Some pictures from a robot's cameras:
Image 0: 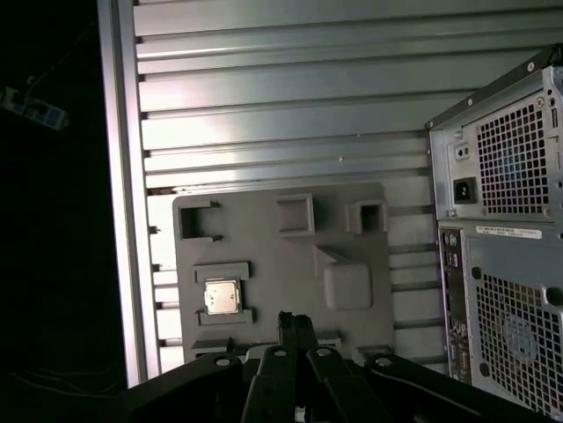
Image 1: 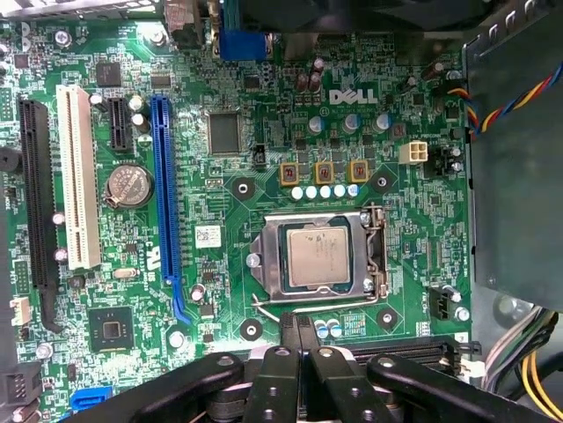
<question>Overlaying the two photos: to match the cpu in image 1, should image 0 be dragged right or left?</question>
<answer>right</answer>
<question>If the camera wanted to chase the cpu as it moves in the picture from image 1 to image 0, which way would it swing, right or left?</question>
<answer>left</answer>
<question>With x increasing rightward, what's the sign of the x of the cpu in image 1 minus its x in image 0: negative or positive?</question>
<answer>positive</answer>
